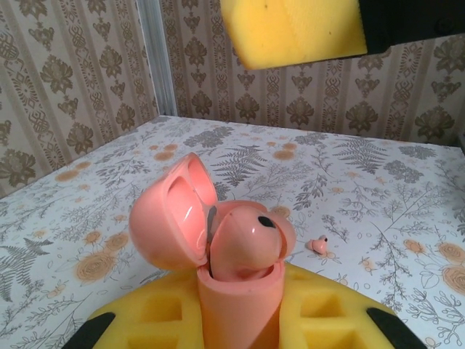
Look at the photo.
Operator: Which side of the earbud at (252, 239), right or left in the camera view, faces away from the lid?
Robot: Right.
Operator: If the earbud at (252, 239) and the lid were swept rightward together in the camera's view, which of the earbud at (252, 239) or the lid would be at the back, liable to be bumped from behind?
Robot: The lid.
